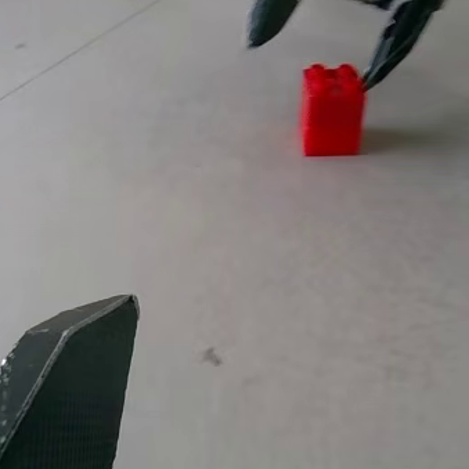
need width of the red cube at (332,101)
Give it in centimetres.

It's about 3.2 cm across.

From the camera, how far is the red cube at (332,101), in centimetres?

Roughly 28.3 cm from the viewpoint.

